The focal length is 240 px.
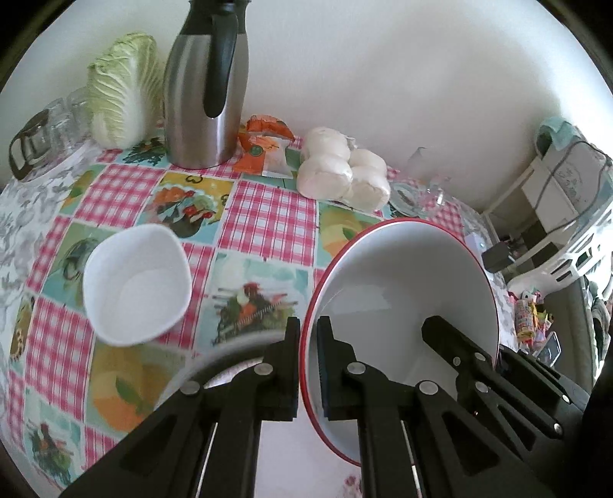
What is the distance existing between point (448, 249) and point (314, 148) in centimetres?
27.0

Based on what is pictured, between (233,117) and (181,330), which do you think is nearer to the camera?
(181,330)

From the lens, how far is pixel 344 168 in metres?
0.305

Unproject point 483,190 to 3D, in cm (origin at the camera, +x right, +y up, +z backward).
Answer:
(53.3, 21.8, -53.0)

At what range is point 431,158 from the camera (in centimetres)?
34.1

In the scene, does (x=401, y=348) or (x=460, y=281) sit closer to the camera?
(x=460, y=281)

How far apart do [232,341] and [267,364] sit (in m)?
0.102

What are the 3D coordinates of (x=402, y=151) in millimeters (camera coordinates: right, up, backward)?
(229, 264, -479)

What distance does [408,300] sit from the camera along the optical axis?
14.4 centimetres

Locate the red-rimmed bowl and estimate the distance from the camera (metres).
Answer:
(402,279), 0.139 metres

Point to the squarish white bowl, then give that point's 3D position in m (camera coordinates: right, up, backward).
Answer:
(134, 283), at (-0.193, -0.023, -0.214)

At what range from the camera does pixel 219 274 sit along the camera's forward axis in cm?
25.4

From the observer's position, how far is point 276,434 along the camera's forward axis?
184 millimetres

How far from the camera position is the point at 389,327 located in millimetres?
143

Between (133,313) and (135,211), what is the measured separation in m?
0.142

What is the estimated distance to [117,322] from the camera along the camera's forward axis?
185 millimetres

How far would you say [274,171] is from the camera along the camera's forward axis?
0.329m

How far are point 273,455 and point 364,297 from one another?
183mm

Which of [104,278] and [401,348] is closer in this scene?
[401,348]
